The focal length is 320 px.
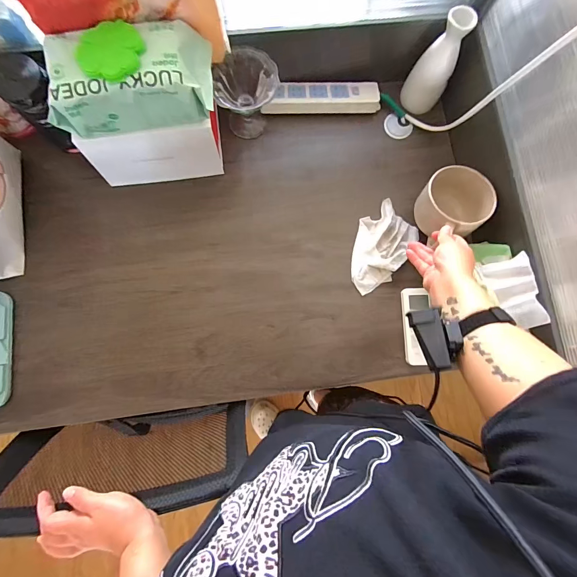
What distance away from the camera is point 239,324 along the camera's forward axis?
57.9 cm

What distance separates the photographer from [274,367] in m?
0.567

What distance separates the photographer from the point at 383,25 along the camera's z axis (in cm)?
58.3

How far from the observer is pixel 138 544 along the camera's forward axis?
0.381 m

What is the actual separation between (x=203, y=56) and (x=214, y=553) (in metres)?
0.581

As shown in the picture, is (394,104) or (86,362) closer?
(86,362)

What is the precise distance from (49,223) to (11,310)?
0.554 ft

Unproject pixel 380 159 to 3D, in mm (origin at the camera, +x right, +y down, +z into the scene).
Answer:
(182, -255, 637)

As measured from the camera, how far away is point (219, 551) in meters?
0.231

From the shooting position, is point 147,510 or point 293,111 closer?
point 147,510

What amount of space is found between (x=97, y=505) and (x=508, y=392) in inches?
18.97

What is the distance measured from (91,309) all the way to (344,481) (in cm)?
54.2

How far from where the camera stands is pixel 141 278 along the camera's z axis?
0.593 metres

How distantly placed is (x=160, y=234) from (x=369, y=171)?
42.1 cm

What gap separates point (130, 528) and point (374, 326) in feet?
1.505

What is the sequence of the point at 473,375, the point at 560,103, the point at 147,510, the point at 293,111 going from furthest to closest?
the point at 293,111
the point at 560,103
the point at 147,510
the point at 473,375

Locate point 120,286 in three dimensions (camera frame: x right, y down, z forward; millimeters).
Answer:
(-307, -3, 590)

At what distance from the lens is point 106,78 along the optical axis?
413 millimetres

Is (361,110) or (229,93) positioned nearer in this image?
(229,93)

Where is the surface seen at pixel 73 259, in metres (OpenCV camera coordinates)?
(-0.397, -0.054, 0.595)

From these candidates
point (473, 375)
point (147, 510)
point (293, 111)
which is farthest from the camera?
point (293, 111)

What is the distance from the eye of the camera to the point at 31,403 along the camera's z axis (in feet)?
1.770

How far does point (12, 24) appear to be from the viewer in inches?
19.00
